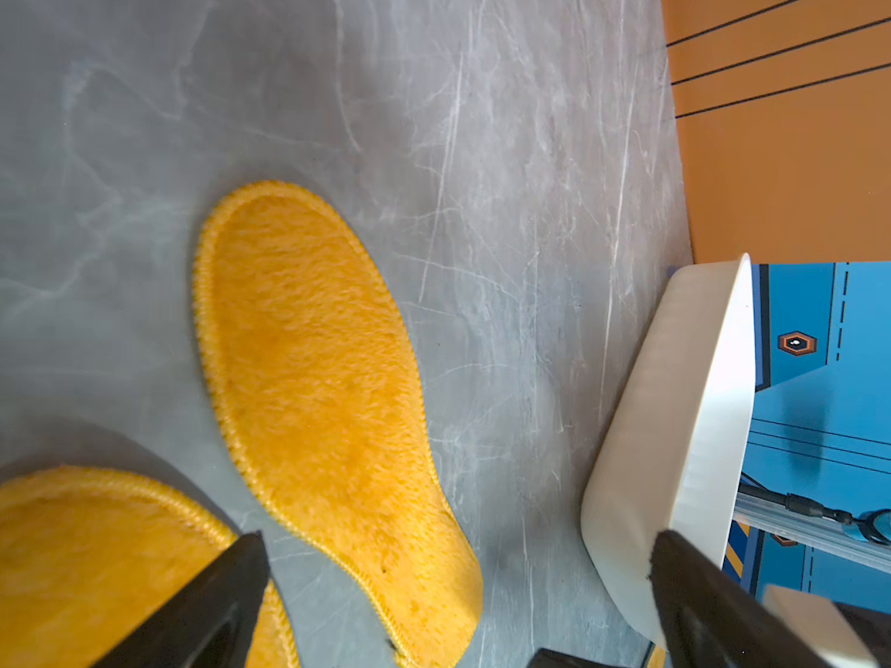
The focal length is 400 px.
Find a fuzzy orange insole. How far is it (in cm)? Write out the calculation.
Location: (305, 347)
Endpoints: (238, 467), (422, 406)
Span in pixels = √((422 − 238)² + (467 − 406)²) = 194 px
True span ≈ 7.5 cm
Distance from the camera = focal length × true span ÷ span in pixels = 400 × 7.5 ÷ 194 = 15.5 cm
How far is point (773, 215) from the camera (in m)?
0.479
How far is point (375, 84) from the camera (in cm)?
16.4
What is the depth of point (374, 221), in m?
0.169
